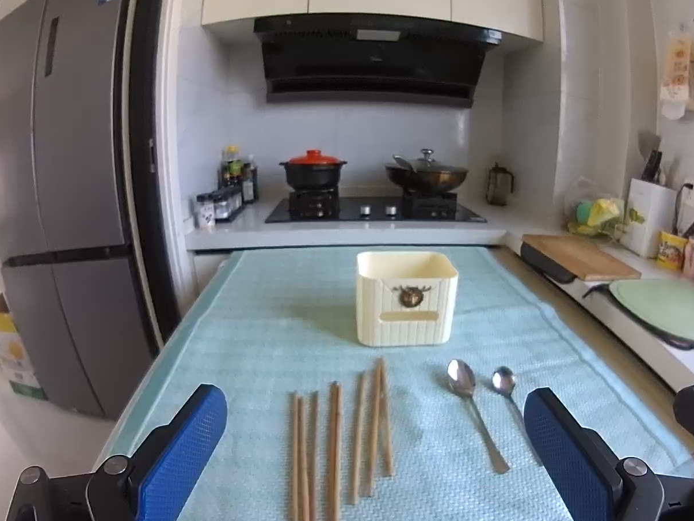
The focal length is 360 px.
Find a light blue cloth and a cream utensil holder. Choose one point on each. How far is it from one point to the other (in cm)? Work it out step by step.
Light blue cloth: at (269, 332), depth ≈ 62.2 cm
Cream utensil holder: at (406, 293), depth ≈ 55.2 cm
Difference in the image plane ≈ 25.1 cm
Depth difference = 62.2 − 55.2 = 7.0 cm
Straight-line distance = √(difference in the image plane² + depth difference²) = √(25.1² + 7.0²) = 26.1 cm
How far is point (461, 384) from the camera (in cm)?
48.4
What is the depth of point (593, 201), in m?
1.011
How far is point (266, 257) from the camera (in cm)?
96.7
